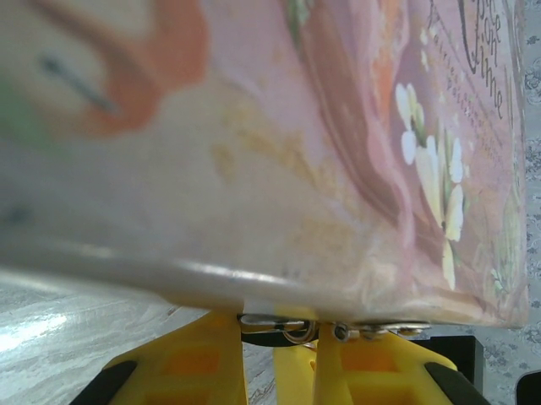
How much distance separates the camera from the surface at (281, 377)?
approximately 13.6 centimeters
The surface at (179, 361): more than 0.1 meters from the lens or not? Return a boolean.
false
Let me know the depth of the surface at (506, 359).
approximately 55.6 centimeters
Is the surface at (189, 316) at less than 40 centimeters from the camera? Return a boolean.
true
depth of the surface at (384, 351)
approximately 6.9 centimeters
